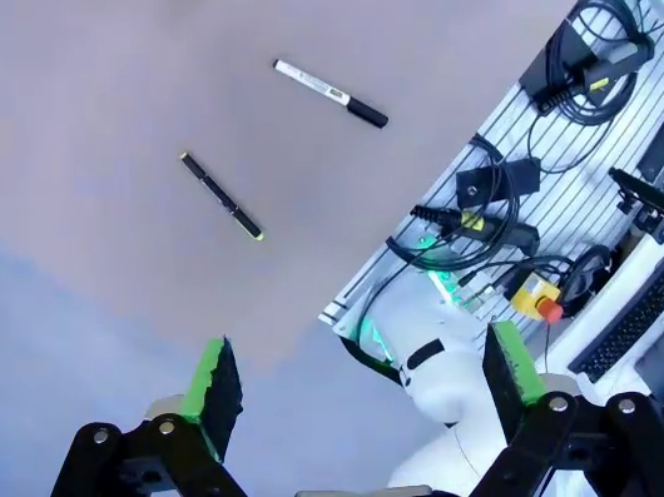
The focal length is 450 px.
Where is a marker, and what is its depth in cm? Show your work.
Position in the image: (343, 99)
Edge pixels: (274, 60), (384, 123)
Apparent size = √((384 − 274)² + (123 − 60)²) = 127 px
True size ≈ 13.5 cm
Depth = focal length × true size ÷ apparent size = 450 × 13.5 ÷ 127 = 47.8 cm
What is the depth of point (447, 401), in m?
0.535
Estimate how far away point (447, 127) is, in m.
0.510
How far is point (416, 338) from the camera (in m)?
0.624
